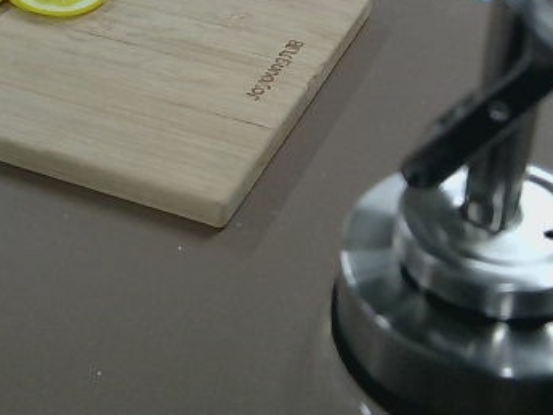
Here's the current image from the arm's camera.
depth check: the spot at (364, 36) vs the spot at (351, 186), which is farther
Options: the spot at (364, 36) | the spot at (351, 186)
the spot at (364, 36)
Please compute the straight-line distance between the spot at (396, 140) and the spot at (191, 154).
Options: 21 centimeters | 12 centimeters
12 centimeters
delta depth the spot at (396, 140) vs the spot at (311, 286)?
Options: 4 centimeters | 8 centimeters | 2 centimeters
8 centimeters
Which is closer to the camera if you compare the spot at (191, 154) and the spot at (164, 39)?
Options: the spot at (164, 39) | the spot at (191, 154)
the spot at (191, 154)
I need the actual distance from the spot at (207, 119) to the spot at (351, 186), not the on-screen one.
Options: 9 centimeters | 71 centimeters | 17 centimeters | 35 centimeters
9 centimeters
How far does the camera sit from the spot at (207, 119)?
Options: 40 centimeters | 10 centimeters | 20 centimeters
40 centimeters
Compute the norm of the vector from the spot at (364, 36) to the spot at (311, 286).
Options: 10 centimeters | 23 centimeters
23 centimeters
